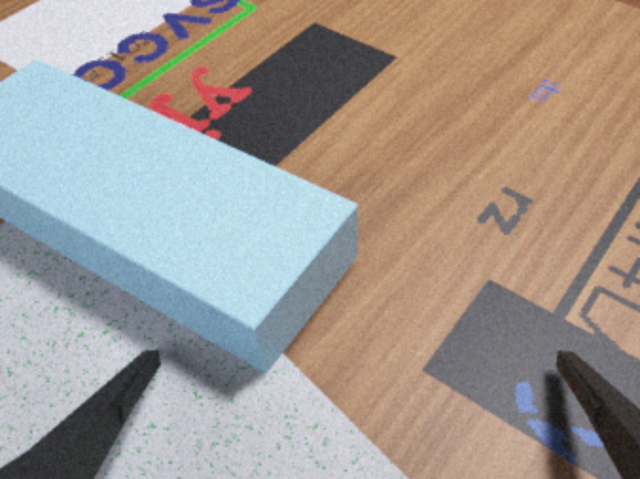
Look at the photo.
[request] What's the distance to the block @ x=152, y=207 from the camera position?
[reply] roughly 167 mm
[request] What's the distance to point x=538, y=25 from the camera position?
[reply] roughly 260 mm
[request] What's the distance to point x=572, y=317 from the camera position?
[reply] roughly 168 mm
[request] What's the distance to point x=506, y=339 from the camera position?
[reply] roughly 164 mm
